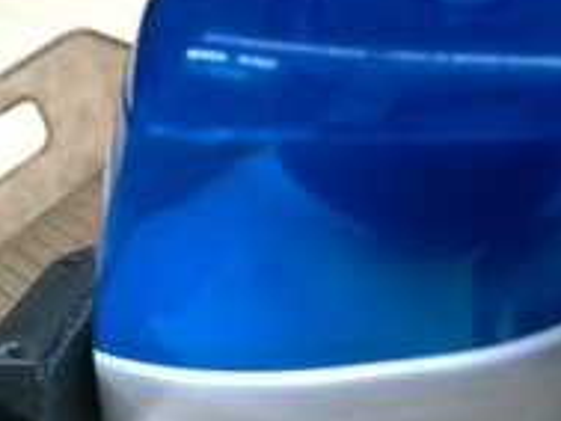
Prompt: distance camera the point at column 390, row 380
A. 0.100 m
B. 0.062 m
Response: B.

Prompt: distance camera the point at column 149, row 389
A. 0.034 m
B. 0.071 m
C. 0.008 m
D. 0.016 m
Response: B.

Prompt: distance camera the point at column 84, row 363
A. 0.035 m
B. 0.016 m
C. 0.076 m
Response: C.

Prompt: distance camera the point at column 405, row 375
A. 0.019 m
B. 0.035 m
C. 0.011 m
D. 0.062 m
Response: D.

Prompt: distance camera the point at column 96, row 401
A. 0.081 m
B. 0.159 m
Response: A.

Prompt: distance camera the point at column 90, row 372
A. 0.078 m
B. 0.019 m
C. 0.160 m
D. 0.038 m
Response: A.

Prompt: Can you estimate how far the point at column 149, row 389 is from the point at column 390, row 380?
A. 0.006 m
B. 0.027 m
C. 0.013 m
Response: B.

